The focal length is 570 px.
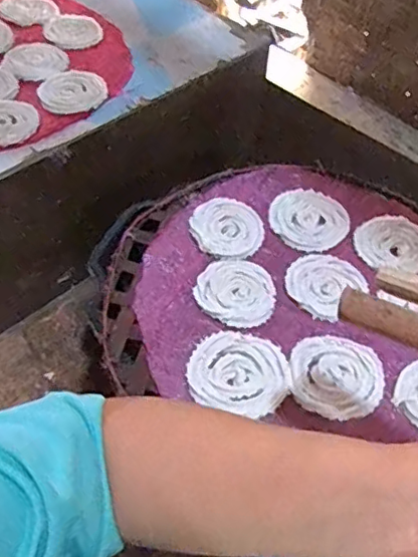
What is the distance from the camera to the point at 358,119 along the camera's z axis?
93.9 centimetres

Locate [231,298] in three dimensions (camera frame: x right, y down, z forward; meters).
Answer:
(0.022, 0.018, 0.545)

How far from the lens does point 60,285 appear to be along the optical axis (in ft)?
2.580

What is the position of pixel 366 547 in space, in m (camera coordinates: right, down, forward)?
(0.073, 0.124, 0.274)

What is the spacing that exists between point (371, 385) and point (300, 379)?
6.0 cm

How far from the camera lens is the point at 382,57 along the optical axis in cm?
89.2

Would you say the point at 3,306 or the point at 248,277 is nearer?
the point at 248,277

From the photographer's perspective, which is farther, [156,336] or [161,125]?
[161,125]

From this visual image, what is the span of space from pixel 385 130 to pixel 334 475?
2.476 ft

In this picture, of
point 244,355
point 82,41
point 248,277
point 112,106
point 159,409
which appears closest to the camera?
point 159,409

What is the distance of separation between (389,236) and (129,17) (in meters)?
0.518

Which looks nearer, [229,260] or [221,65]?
[229,260]

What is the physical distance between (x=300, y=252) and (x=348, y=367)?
0.457ft

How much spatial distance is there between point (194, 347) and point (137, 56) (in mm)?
443

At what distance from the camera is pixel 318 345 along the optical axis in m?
0.517

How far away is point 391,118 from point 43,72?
0.564m

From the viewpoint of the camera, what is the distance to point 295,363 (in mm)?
506

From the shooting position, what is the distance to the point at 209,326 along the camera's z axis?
0.528 meters

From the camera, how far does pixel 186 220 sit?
1.965 feet

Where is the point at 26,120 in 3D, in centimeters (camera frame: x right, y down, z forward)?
(-20.5, -17.7, 64.0)

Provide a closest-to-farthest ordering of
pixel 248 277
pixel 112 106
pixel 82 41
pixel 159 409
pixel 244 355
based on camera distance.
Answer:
pixel 159 409, pixel 244 355, pixel 248 277, pixel 112 106, pixel 82 41

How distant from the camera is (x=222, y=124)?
77.8 centimetres

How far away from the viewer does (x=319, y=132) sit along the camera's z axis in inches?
32.60
